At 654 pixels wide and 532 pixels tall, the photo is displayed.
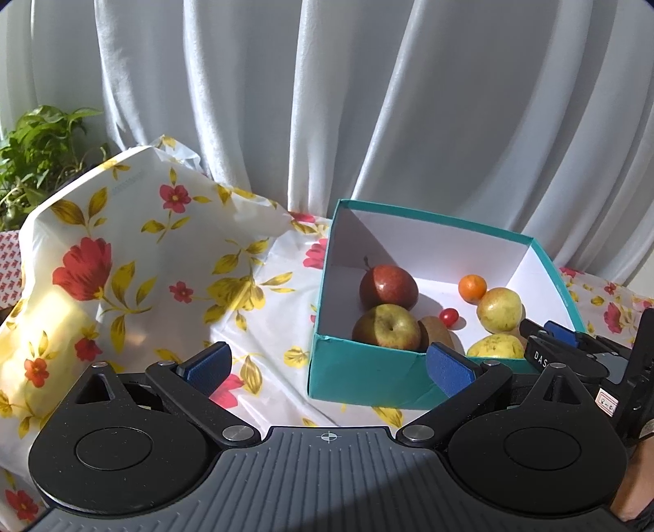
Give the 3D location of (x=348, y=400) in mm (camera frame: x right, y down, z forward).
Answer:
(21, 124, 276)

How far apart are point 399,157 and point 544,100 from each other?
26.4 centimetres

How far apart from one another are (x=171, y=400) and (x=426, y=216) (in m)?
0.354

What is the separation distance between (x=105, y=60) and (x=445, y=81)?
543 mm

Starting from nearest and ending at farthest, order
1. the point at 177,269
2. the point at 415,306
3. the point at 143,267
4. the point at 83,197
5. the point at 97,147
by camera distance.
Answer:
the point at 83,197 < the point at 143,267 < the point at 177,269 < the point at 415,306 < the point at 97,147

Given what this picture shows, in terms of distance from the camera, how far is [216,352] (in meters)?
0.122

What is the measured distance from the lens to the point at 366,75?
1.157ft

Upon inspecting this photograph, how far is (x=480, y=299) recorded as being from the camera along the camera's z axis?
37.1 centimetres

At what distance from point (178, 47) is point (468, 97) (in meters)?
0.444

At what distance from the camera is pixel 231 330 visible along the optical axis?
33.3 cm

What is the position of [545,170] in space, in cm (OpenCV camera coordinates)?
(37.7, -17.3, 40.8)

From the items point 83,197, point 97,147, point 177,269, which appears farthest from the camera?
point 97,147

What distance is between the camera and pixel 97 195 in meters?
0.253

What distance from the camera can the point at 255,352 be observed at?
31.8 cm

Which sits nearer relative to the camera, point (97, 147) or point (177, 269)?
point (177, 269)

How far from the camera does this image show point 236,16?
0.298m

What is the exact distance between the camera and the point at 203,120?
0.389 m

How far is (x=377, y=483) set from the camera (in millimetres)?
46

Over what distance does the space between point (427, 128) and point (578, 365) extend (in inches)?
14.28

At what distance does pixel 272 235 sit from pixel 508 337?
0.343m

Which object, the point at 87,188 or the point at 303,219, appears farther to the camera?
the point at 303,219

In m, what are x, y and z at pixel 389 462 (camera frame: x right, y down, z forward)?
(0.012, 0.038, 0.051)

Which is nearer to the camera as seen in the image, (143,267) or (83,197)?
(83,197)
